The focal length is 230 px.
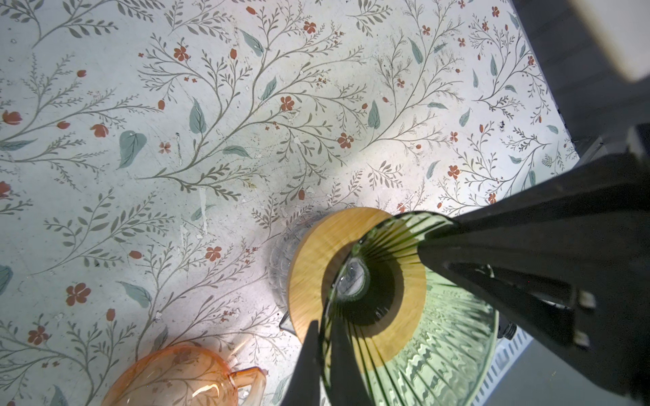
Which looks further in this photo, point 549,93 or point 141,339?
point 549,93

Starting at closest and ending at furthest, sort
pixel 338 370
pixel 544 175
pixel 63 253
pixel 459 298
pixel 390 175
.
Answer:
1. pixel 338 370
2. pixel 459 298
3. pixel 63 253
4. pixel 390 175
5. pixel 544 175

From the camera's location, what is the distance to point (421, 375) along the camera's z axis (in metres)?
0.13

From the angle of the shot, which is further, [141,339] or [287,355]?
[287,355]

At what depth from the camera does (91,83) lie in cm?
19.7

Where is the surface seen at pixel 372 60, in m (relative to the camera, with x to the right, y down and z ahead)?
(0.059, -0.166, 0.284)

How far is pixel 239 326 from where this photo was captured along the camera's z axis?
0.23 m

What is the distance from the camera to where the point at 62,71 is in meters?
0.19

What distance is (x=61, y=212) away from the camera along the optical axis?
7.36 inches

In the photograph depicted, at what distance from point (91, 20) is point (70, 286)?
0.21 metres

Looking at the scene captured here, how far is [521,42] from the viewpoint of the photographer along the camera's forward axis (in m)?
0.37

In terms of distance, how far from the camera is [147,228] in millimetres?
205

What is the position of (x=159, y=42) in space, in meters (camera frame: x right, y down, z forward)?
(-0.155, -0.142, 0.214)

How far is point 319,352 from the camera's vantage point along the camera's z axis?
0.08 m

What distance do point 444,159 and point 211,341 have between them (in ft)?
1.11

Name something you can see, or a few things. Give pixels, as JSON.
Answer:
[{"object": "orange glass mug", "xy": [168, 376]}]

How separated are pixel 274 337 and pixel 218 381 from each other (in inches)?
2.26
